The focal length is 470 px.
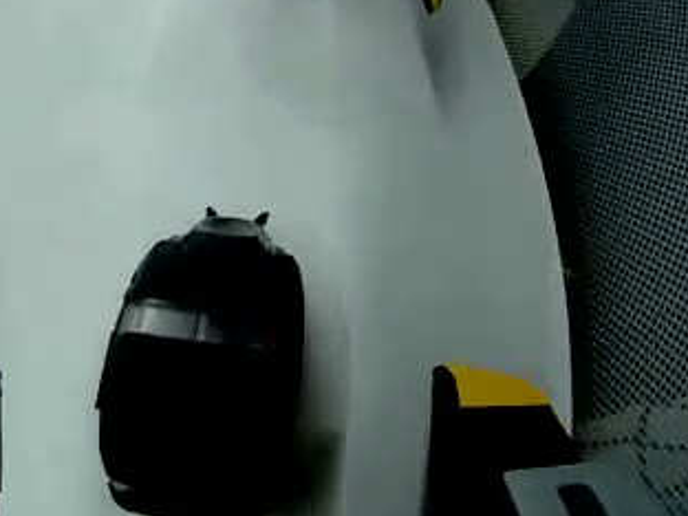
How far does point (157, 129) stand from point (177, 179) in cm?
3.2

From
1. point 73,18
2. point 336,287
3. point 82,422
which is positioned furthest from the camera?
point 73,18

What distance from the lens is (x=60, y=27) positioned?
221 millimetres

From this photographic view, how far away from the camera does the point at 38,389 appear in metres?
0.153

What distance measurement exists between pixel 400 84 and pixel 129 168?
15.2 centimetres

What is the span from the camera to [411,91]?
9.71 inches

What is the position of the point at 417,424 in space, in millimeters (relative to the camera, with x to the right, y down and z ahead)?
(33, 68, 182)

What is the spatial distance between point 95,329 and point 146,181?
0.072 m

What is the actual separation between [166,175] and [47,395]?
0.113 meters

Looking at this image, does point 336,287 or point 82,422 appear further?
point 336,287

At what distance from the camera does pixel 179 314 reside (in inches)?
3.47

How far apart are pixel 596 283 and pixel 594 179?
0.060 metres

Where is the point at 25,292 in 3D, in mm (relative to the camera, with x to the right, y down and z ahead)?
(-132, 21, 166)

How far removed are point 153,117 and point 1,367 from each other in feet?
0.462

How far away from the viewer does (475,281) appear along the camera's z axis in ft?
0.694

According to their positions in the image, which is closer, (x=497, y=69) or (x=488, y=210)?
(x=488, y=210)

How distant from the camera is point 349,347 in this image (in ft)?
0.619

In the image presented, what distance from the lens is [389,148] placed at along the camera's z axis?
229 millimetres

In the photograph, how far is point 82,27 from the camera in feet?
0.735

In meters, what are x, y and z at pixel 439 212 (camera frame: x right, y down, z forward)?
(0.046, -0.020, 0.221)

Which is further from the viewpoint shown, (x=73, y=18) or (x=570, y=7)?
(x=570, y=7)

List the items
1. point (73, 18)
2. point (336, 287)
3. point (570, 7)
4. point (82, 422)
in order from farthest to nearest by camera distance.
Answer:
point (570, 7) > point (73, 18) > point (336, 287) > point (82, 422)

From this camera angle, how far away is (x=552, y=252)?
0.226 meters
